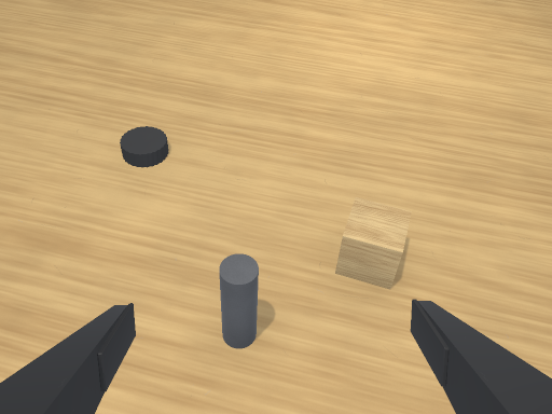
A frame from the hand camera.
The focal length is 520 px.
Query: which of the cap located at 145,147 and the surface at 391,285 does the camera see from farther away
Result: the cap located at 145,147
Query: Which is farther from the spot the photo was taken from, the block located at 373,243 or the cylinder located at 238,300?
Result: the block
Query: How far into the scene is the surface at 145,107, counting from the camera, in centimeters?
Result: 56.6 centimeters
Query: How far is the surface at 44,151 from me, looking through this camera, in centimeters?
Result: 50.6 centimeters
